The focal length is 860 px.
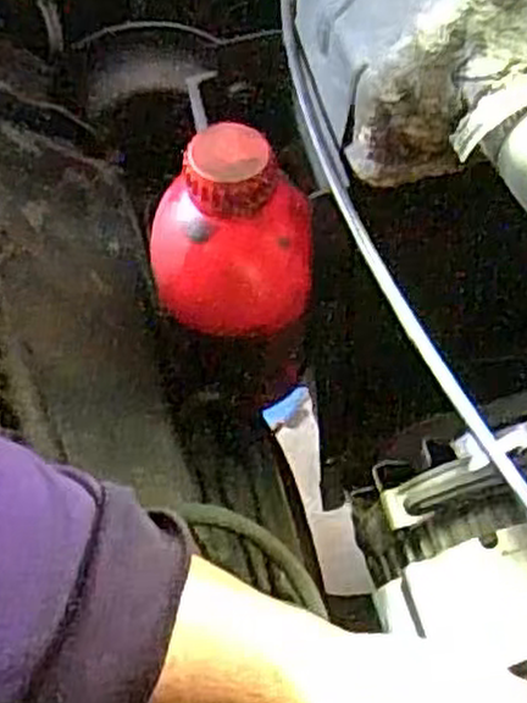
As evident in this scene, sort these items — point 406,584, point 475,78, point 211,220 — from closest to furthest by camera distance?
1. point 475,78
2. point 211,220
3. point 406,584

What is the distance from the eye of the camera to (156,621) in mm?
286

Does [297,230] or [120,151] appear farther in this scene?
[120,151]

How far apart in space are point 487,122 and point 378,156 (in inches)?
2.57

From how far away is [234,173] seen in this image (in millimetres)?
409

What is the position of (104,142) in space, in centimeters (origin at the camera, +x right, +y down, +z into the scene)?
(-10.1, -13.5, 55.8)

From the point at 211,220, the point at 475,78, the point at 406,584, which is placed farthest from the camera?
the point at 406,584

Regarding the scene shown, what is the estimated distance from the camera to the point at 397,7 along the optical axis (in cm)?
36.9

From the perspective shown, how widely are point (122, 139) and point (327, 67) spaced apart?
0.603 feet

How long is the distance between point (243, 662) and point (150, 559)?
4.8 centimetres

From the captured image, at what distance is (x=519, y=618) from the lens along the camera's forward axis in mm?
456

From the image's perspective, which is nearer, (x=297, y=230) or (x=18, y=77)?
(x=297, y=230)

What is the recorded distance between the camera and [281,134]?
0.529 meters

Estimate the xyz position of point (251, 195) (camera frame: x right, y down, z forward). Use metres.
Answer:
(-0.006, -0.076, 0.417)

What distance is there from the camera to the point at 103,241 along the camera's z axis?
589 mm

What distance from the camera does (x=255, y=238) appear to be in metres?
0.431

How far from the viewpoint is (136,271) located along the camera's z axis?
23.31 inches

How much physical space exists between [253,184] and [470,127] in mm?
111

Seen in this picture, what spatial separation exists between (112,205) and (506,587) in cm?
35.4

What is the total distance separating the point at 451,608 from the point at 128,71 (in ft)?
1.169

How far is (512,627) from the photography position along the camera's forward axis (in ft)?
1.498

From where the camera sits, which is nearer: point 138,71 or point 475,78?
point 475,78

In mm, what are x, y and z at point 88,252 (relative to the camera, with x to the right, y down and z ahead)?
(-114, -67, 582)
